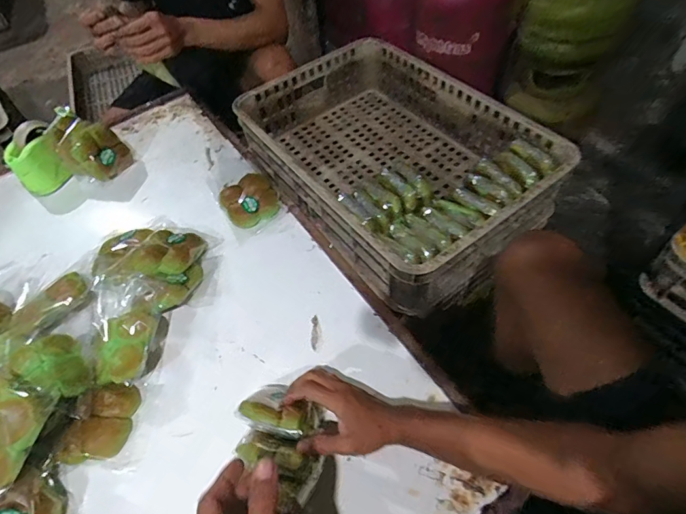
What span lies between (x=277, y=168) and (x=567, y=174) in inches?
21.32

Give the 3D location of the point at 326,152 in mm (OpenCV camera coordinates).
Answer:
(-40, -251, 960)

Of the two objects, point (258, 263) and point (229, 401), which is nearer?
point (229, 401)

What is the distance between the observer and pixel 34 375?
570mm

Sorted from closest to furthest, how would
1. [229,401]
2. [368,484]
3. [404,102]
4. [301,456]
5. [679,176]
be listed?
[301,456]
[368,484]
[229,401]
[404,102]
[679,176]

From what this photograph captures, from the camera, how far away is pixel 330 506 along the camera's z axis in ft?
1.846

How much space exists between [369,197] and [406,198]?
0.067 metres

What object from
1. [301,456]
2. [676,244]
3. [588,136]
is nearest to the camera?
[301,456]

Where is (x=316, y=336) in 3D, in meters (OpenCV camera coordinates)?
(-0.044, 0.133, 0.673)

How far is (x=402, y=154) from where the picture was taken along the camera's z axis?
0.920 metres

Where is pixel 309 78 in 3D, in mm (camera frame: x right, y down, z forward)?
(-77, -420, 944)

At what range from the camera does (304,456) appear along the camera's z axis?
494 millimetres

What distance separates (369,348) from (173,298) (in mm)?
346

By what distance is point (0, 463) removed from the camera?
49.8 cm

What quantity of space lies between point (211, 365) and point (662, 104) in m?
1.325

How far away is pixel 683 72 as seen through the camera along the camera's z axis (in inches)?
40.45

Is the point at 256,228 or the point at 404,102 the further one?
the point at 404,102

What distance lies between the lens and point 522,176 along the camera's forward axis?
0.721 metres

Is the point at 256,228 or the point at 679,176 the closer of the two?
the point at 256,228

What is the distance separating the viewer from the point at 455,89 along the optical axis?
84.6 centimetres

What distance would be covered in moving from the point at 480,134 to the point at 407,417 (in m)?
0.634

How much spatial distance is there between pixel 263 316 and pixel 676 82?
119.9 cm

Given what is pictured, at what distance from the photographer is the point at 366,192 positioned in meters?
0.731
